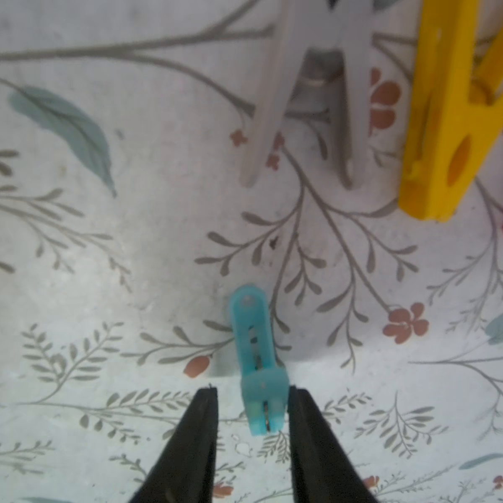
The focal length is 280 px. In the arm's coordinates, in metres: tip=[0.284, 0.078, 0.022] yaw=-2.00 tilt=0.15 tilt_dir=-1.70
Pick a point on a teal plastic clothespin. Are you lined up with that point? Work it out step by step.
Teal plastic clothespin: pixel (255, 344)
Where the gripper would land: (253, 406)
Gap right in the picture ≈ 0.002 m
Gap up in the picture ≈ 0.017 m
Picture right, in the arm's axes = (cos(yaw), sin(yaw)) = (cos(-2.00), sin(-2.00)) = (-0.416, -0.909)
Picture up, in the arm's axes = (-sin(yaw), cos(yaw)) = (0.909, -0.416)
Move = gap right × picture right + gap up × picture up = 0.002 × (-0.416, -0.909) + 0.017 × (0.909, -0.416) = (0.015, -0.009) m
Goal = tip + move = (0.284, 0.078) + (0.015, -0.009) = (0.299, 0.069) m
Distance to move = √(0.015² + (-0.009)²) = 0.017 m
Lined up (within 0.02 m)? 0.017 < 0.02, so yes
